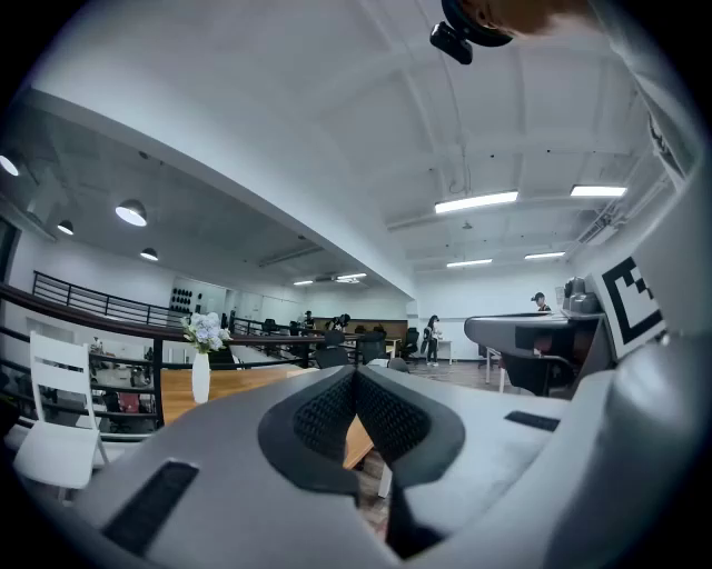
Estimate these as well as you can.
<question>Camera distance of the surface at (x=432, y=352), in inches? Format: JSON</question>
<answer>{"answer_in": 176.2}</answer>
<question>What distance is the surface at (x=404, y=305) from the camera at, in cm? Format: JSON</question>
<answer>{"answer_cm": 571.5}</answer>
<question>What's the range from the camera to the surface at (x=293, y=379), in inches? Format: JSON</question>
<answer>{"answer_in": 3.3}</answer>
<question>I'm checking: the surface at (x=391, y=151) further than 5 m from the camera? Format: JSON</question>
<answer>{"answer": false}</answer>
